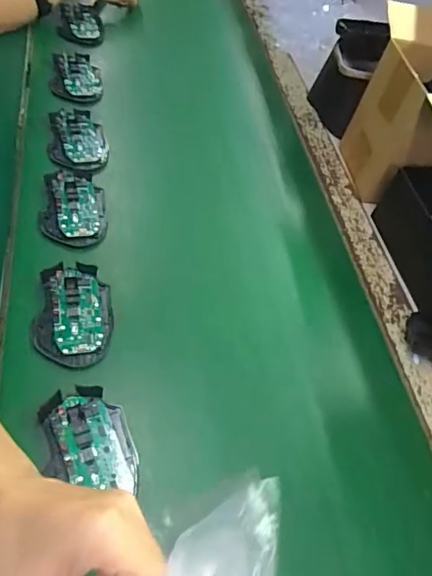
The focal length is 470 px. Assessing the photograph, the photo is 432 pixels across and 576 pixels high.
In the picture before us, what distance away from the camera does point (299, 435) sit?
18.48 inches

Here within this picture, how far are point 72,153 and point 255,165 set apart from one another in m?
0.263

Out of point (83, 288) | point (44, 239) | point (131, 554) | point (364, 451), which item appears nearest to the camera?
point (131, 554)

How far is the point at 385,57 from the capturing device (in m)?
0.632

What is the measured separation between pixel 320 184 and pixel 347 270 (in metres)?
0.172

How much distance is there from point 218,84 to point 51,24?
337mm

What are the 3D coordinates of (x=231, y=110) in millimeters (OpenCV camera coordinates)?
(26, -294, 791)

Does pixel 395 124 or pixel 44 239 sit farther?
pixel 395 124

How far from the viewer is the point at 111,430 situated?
0.419m

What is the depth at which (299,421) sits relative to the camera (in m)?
0.478

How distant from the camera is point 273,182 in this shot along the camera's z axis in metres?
0.692

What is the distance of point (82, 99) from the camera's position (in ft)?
2.463

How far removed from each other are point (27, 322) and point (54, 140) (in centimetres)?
30.9

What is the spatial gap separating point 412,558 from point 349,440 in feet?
0.361

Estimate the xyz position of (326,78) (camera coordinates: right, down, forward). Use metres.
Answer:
(0.176, -0.333, 0.760)

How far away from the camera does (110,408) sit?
0.436 metres

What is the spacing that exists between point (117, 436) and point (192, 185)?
0.379 m

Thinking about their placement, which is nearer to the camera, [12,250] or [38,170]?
[12,250]

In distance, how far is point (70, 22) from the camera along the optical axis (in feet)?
2.960

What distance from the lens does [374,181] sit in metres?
0.680

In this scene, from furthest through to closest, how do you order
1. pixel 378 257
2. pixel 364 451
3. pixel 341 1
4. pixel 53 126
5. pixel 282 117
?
1. pixel 341 1
2. pixel 282 117
3. pixel 53 126
4. pixel 378 257
5. pixel 364 451

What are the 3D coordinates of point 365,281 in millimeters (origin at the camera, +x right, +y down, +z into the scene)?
(184, -8, 583)

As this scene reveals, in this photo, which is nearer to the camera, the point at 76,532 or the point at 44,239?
the point at 76,532
